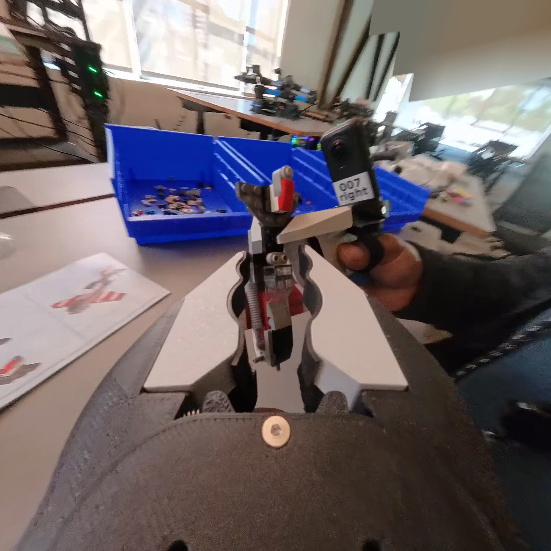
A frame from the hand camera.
Q1. Looking at this photo, is pixel (194,122) farther from the camera than pixel (339,13)? Write 1 for yes and 0 for no.
A1. 0

Q2. Camera distance of pixel (141,213), in m? Digits only.
A2. 0.41

Q3. Pixel (329,84): more than 2 m from the lens or not? Write 1 for yes and 0 for no.
A3. 1

Q4. Depth of pixel (518,176) from the viewer, in m? Digits only.
A4. 4.11

Q5. Please determine how far apart pixel (141,213) and pixel (339,13) are. (in m) Digits only.
A5. 5.93

Q6. For this image, determine the depth of pixel (99,135). (in m) Digits only.
A6. 1.33

Q7. How far into the scene is pixel (100,120), counting from the camera, in m? Digits only.
A7. 1.28

Q8. I want to know how far pixel (99,135) is from pixel (329,84). (in m) Digits only.
A8. 5.04

